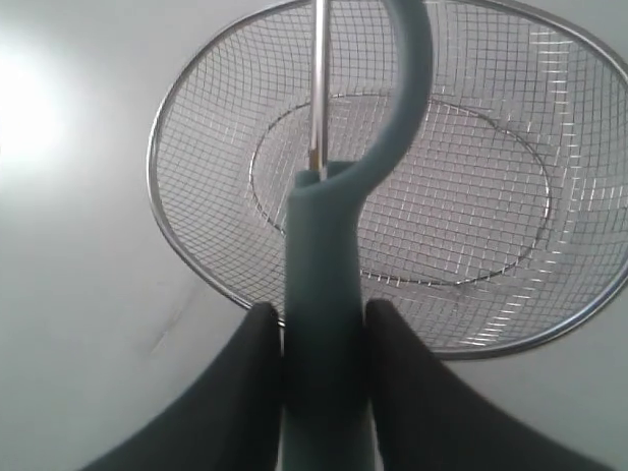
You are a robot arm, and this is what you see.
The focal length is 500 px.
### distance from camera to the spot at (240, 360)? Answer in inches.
approximately 3.5 inches

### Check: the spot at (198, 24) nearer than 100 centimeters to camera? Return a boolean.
true

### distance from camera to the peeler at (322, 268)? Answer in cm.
approximately 10.5 centimeters

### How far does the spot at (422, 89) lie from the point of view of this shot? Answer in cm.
approximately 11.2 centimeters

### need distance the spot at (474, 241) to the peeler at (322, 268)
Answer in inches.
approximately 9.1 inches

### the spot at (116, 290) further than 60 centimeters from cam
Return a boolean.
false

